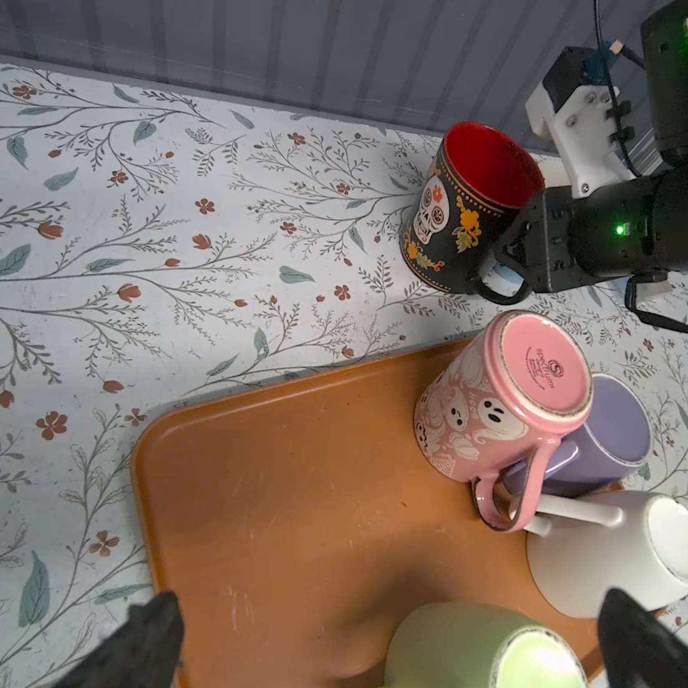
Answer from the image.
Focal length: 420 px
Turn this picture upside down. Is the purple mug at pixel <611, 443> then on the left or right of the green mug at pixel <486, 684>?
A. right
B. left
=> B
From the camera's view, to catch the green mug at pixel <486, 684> before it topples sideways into the purple mug at pixel <611, 443>, put the support on its right or left side?
A. right
B. left
=> A
Which has less clearance from the photo's bottom edge, the green mug at pixel <486, 684> or the pink mug at pixel <508, 398>?
A. the green mug
B. the pink mug
=> A
If you ran np.fliplr on the photo, which side would the pink mug at pixel <508, 398> appear on, left or right?
A. right
B. left
=> B
